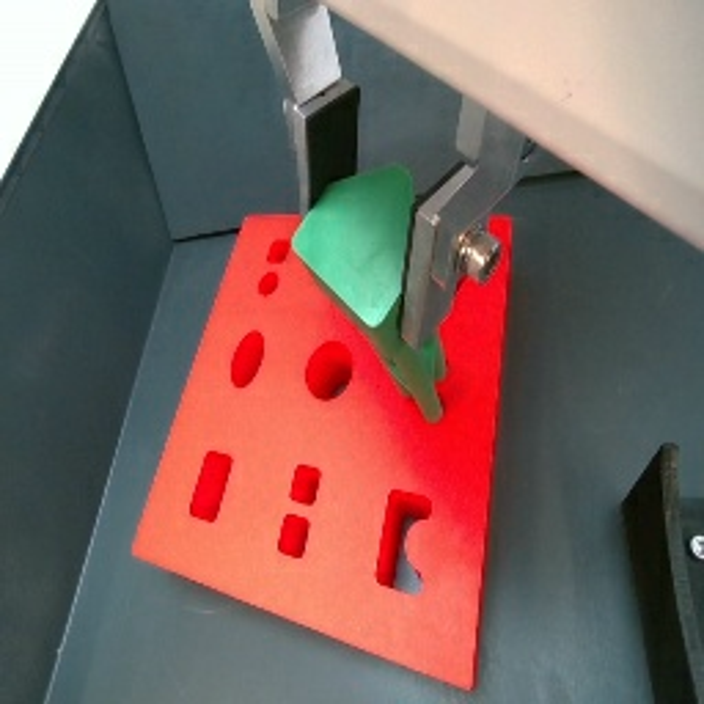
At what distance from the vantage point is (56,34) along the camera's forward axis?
404 millimetres

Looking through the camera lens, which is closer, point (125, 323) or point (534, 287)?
point (534, 287)

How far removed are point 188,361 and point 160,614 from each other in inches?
6.69

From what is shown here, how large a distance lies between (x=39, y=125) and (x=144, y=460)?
9.56 inches

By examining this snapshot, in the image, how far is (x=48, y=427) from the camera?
0.356 m

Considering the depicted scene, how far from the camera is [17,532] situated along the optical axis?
0.329 m

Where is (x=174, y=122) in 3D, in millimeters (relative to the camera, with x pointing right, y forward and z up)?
(-177, 448, 183)

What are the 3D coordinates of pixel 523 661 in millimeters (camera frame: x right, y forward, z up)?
(105, 250, -135)

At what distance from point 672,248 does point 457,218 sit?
0.993ft

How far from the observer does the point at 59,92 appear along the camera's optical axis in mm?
397

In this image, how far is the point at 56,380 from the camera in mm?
366

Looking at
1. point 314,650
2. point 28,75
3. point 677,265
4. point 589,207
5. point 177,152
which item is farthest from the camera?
point 177,152

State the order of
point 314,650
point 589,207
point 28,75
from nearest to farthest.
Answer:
point 314,650 → point 589,207 → point 28,75

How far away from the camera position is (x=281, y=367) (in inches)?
12.50

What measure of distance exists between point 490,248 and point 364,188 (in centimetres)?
5.0

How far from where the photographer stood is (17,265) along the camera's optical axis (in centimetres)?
35.1

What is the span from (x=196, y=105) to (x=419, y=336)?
1.303ft

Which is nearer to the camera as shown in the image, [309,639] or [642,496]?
[642,496]

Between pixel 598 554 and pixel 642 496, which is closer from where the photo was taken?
pixel 642 496

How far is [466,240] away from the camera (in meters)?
0.108

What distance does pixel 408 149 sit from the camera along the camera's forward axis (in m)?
0.392

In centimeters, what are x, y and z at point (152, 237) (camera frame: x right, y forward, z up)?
(-20.8, 46.6, 9.6)
